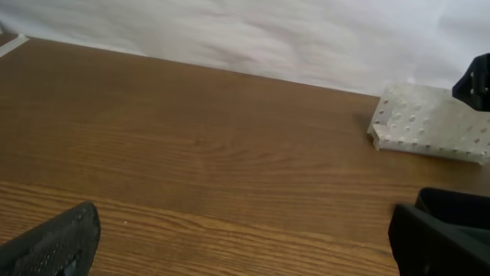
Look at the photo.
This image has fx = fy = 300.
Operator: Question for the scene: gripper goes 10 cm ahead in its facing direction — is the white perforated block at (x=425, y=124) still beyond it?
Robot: Yes
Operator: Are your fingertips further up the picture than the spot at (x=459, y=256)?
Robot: Yes
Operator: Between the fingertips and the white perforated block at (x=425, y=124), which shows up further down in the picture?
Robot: The fingertips
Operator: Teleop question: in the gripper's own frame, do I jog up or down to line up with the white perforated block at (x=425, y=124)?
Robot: Down
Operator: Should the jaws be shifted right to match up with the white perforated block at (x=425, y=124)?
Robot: Yes
